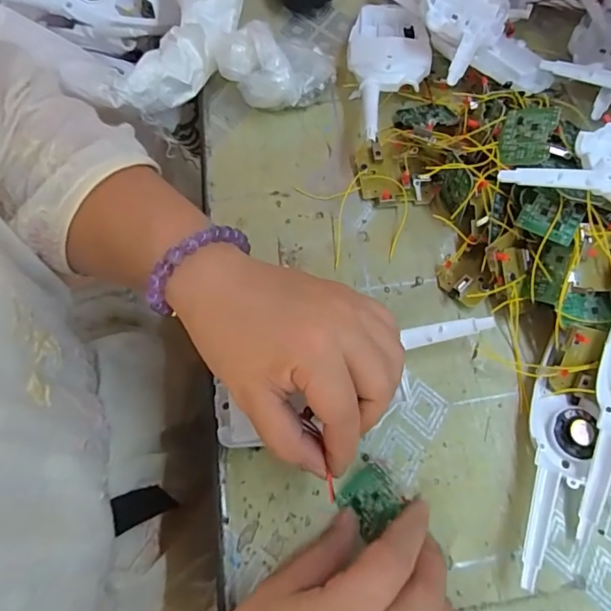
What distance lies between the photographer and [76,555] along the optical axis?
255 millimetres

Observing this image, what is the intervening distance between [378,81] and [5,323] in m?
0.278

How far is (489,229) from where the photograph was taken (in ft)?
0.999

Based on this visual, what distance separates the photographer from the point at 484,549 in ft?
0.855

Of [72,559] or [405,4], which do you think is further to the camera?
[405,4]

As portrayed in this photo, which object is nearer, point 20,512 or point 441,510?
point 20,512

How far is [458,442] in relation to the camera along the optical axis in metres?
0.281

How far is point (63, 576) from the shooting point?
24.6 centimetres

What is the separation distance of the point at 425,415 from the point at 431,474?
33 millimetres

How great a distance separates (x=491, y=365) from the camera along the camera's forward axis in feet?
0.970

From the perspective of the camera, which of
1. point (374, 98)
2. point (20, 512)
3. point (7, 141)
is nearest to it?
point (20, 512)

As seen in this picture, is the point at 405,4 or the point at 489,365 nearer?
the point at 489,365

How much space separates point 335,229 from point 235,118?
12.7 cm

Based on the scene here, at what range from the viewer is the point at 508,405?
28.7cm

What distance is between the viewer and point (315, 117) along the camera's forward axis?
1.251ft

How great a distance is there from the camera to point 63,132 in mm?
296

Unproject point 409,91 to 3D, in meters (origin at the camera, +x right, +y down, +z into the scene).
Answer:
(0.084, -0.172, 0.373)

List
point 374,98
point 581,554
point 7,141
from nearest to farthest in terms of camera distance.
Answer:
point 581,554, point 7,141, point 374,98

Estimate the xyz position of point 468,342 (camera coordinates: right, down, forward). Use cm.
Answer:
(10.6, 2.3, 30.3)

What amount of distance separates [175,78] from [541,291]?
29.9 cm

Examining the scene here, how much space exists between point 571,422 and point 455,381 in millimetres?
70

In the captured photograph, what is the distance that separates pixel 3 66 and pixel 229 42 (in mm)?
136

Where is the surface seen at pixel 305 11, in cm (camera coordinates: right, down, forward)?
(0.2, -25.7, 41.5)
